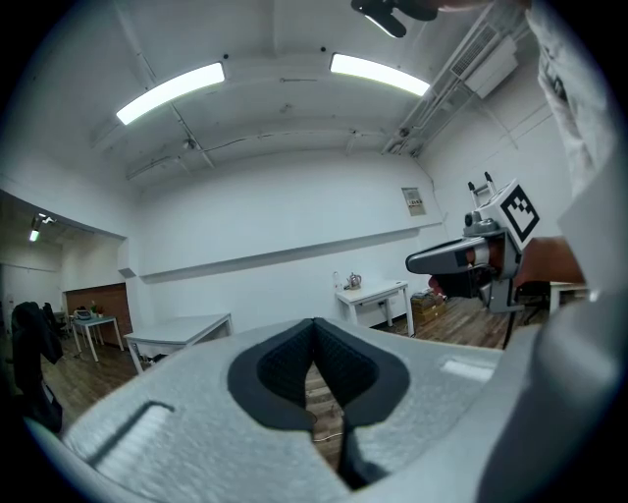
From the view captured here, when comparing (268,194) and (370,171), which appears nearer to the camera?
(268,194)

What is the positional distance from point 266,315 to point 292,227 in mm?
1319

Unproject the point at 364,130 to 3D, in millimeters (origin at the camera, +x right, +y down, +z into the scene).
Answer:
(847, -1984, 2035)

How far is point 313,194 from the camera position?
2.19m

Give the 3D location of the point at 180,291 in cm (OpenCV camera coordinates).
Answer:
(-211.0, 67.7, 182.9)

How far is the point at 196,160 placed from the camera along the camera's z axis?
5.947 ft

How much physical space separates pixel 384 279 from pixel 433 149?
291.7 centimetres

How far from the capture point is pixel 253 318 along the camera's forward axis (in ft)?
6.34

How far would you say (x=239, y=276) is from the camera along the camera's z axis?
2.00 meters

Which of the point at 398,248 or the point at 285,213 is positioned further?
the point at 398,248

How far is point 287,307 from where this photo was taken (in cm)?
201.7

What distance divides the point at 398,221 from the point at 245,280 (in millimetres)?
2627

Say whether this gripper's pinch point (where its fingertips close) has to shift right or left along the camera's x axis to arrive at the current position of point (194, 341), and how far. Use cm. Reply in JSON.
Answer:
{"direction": "left", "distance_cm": 110.3}

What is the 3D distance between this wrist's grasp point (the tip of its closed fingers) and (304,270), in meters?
2.04

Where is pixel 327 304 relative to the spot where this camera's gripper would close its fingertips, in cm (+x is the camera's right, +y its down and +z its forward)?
(18.6, 76.1, 198.2)

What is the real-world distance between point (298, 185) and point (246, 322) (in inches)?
86.33

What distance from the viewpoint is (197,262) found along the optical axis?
180.4 cm

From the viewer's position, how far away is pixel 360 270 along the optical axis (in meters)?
2.24

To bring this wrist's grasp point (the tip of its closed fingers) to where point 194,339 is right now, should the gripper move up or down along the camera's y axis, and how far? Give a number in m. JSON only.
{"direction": "down", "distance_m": 0.789}

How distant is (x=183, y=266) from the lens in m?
1.76

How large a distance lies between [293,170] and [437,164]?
2934 mm

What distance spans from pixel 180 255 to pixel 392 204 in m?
3.52

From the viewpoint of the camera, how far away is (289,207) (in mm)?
2104

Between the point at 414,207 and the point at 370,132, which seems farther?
the point at 414,207

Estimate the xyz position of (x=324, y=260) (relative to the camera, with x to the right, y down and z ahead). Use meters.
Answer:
(0.153, 0.184, 2.191)
